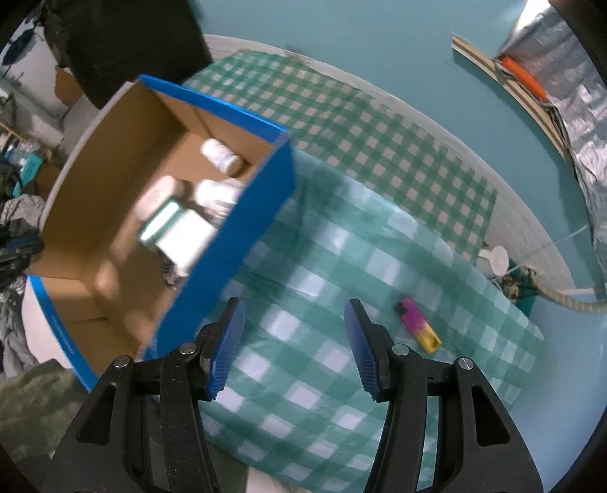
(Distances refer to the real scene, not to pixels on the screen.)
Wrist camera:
Find the distance between pixel (411, 371) and pixel (298, 375). -> about 204 mm
Is pixel (109, 313) nearer to the point the photo was taken from than pixel (411, 371)? -> no
the depth at pixel (492, 221)? -> about 690 mm
Pixel (158, 227) — depth? -> about 223 mm
Say the depth of pixel (158, 131). -> about 272 mm
Let me know the depth of pixel (298, 375). -> about 234 mm
What's the range from the camera to pixel (357, 193)? -> about 261 mm
I want to know how far pixel (158, 227) is from pixel (492, 221). -> about 1063 mm
